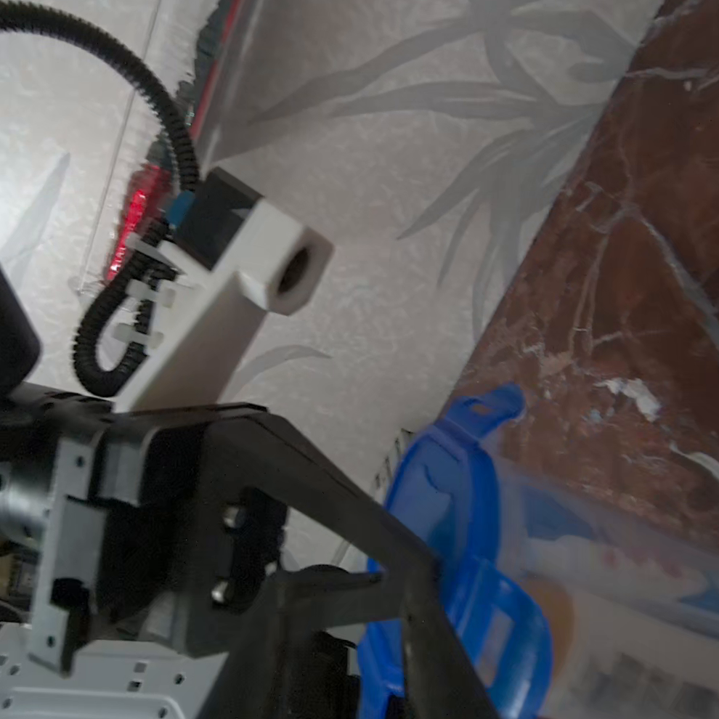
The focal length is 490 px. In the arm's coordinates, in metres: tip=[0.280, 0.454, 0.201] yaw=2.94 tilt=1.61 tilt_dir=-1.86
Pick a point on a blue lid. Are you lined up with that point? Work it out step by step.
Blue lid: pixel (441, 497)
Going straight down, the gripper lands: right of the image
Gap right in the image ≈ -0.018 m
Gap up in the image ≈ 0.065 m
Image right, in the arm's axes = (cos(yaw), sin(yaw)) = (cos(2.94), sin(2.94)) = (-0.980, 0.200)
Image up, in the arm's axes = (-sin(yaw), cos(yaw)) = (-0.200, -0.980)
Move = gap right × image right + gap up × image up = -0.018 × (-0.980, 0.200) + 0.065 × (-0.200, -0.980) = (0.005, -0.067) m
Goal = tip + move = (0.280, 0.454) + (0.005, -0.067) = (0.285, 0.387) m
Length of the move = √(0.005² + (-0.067)²) = 0.067 m
Lined up (within 0.02 m)? 0.067 ≥ 0.02, so no
